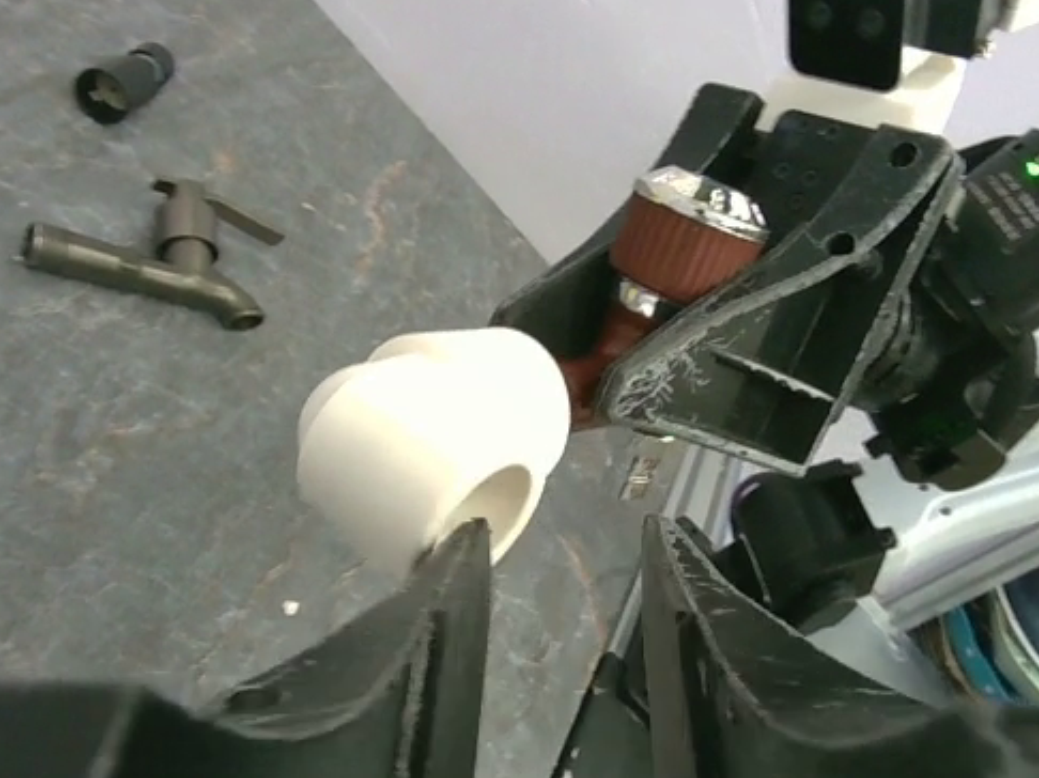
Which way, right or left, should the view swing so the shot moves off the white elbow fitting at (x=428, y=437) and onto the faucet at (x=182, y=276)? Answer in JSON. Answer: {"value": "left"}
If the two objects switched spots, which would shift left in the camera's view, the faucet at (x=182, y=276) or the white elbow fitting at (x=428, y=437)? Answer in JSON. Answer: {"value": "the white elbow fitting"}
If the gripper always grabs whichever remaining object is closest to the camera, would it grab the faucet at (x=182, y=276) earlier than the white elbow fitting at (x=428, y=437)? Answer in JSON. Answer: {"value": "no"}
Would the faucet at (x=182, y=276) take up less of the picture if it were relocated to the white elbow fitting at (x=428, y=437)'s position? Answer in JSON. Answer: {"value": "no"}
